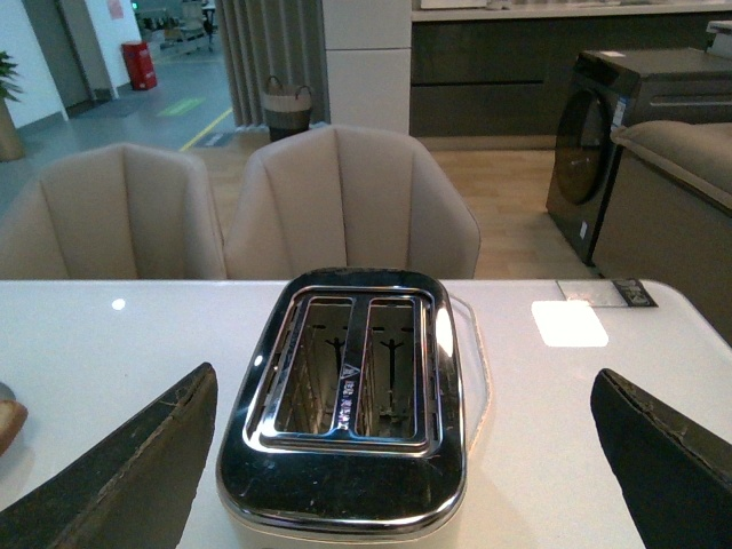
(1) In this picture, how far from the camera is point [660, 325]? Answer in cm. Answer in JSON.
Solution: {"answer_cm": 64.5}
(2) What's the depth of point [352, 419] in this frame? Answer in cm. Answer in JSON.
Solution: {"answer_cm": 28.4}
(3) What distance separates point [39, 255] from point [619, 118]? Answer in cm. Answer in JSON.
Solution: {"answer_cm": 196.6}
